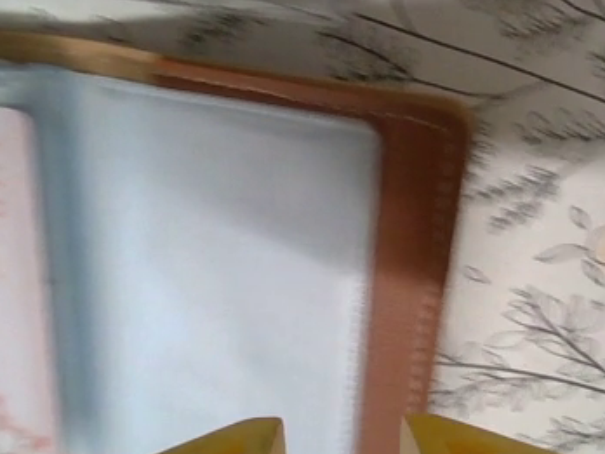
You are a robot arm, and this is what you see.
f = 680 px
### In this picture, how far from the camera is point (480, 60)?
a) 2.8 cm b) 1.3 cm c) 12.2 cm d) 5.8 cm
c)

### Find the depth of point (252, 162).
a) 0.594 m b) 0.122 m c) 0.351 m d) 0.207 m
b)

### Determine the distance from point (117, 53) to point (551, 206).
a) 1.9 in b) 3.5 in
b)

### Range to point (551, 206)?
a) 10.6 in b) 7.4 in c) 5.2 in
c)

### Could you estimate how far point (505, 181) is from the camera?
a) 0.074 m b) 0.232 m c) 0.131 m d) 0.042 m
c)

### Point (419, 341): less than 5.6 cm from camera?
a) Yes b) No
b)

